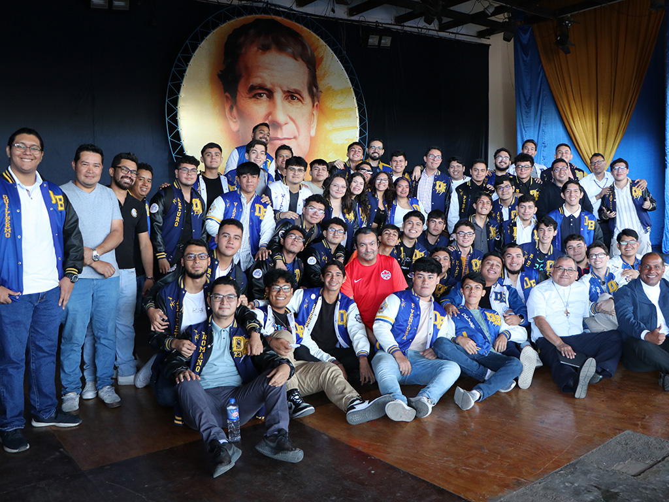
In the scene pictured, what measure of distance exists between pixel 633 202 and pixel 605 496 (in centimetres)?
489

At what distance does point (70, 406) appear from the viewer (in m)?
3.36

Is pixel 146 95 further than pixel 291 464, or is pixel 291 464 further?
pixel 146 95

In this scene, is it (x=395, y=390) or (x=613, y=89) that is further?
(x=613, y=89)

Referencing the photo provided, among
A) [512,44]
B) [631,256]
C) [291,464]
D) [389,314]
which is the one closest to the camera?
[291,464]

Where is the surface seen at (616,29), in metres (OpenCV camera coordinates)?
(4.51, -3.55, 8.77)

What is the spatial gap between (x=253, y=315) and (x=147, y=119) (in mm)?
4779

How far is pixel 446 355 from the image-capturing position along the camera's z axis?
3.76 meters

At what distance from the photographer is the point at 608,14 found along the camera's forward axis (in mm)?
8836

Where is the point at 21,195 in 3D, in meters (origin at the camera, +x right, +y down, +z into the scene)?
(-1.64, -0.29, 2.88)

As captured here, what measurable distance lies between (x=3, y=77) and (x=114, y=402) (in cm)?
452

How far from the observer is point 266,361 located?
10.2 ft

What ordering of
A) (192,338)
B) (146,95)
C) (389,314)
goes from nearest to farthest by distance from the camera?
(192,338), (389,314), (146,95)

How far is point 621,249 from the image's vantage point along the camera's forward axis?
5.10m

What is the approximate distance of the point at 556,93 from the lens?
9.55 metres

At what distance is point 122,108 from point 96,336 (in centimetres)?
428

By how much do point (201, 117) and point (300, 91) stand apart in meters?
1.63

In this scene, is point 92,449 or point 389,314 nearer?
point 92,449

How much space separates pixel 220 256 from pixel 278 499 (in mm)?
1782

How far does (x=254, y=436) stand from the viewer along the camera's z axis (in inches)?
120

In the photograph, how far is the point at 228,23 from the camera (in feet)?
24.1

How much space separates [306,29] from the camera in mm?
8070

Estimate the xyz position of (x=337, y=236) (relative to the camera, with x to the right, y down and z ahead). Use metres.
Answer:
(0.02, -0.11, 4.49)
